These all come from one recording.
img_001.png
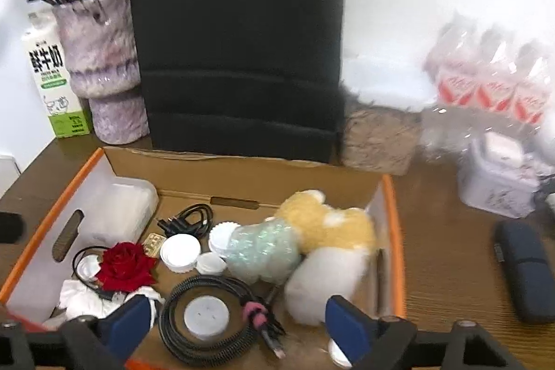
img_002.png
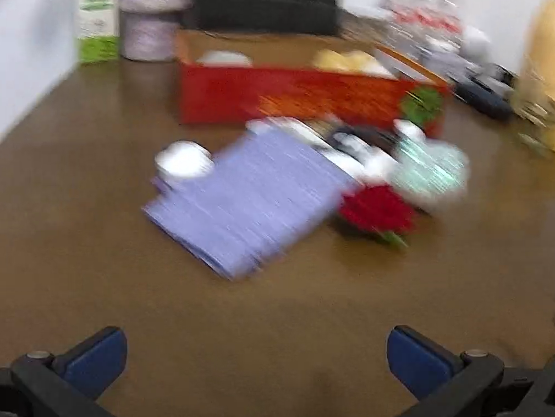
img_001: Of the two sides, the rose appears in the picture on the left.
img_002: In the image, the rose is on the right.
